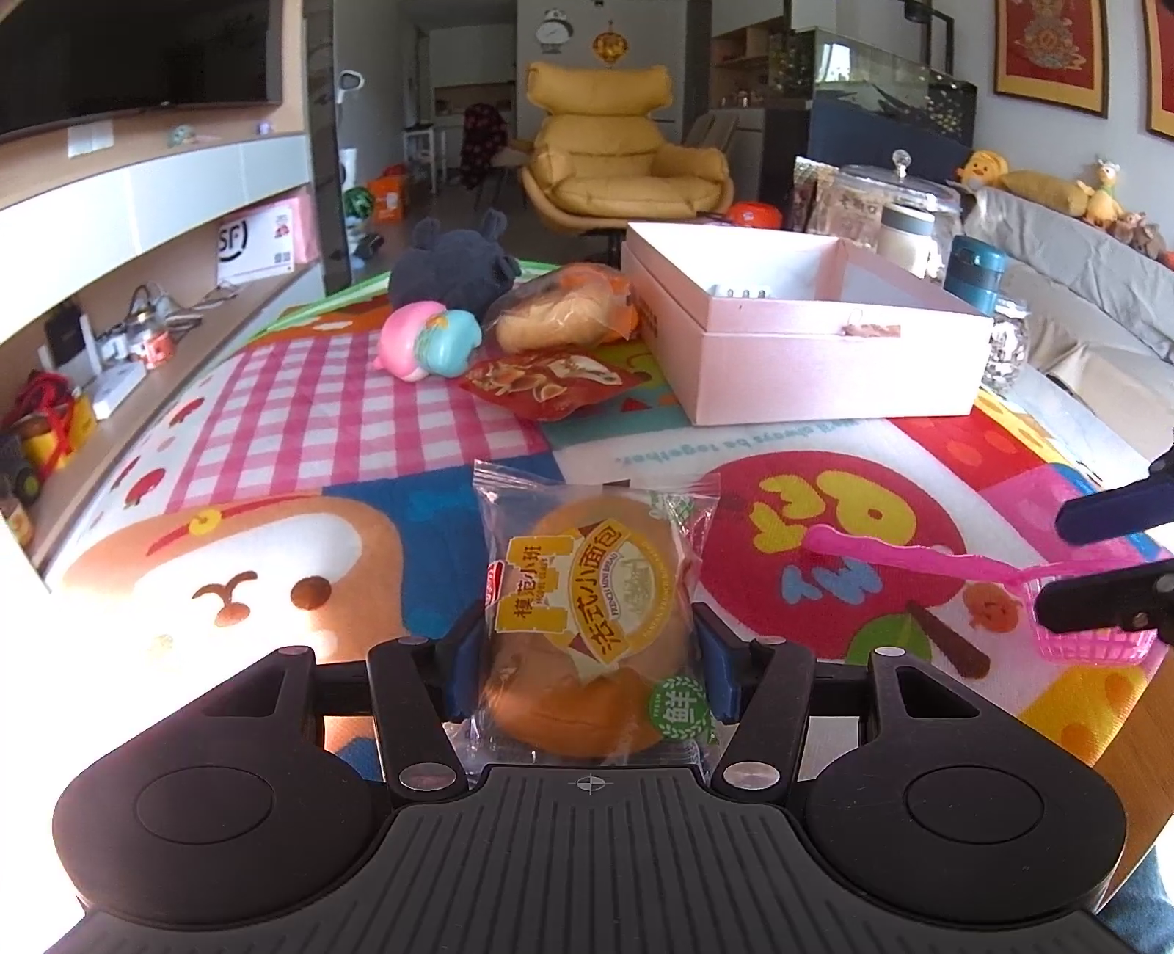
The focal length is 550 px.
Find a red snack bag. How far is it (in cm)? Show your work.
Position in the image: (540, 385)
Endpoints: (467, 390), (641, 382)
Size in pixels = sqrt((641 - 467)**2 + (390 - 382)**2) = 174 px
Physical size ~ 9.0 cm
Depth = focal length * physical size / size in pixels = 550 * 9.0 / 174 = 28.4 cm
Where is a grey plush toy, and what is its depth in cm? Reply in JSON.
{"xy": [462, 266], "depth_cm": 32.5}
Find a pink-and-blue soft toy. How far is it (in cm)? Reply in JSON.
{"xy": [425, 339], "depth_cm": 28.5}
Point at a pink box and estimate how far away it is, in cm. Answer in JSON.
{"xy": [797, 352], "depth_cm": 25.4}
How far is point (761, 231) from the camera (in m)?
0.397
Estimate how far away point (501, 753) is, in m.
0.110
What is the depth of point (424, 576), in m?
0.189
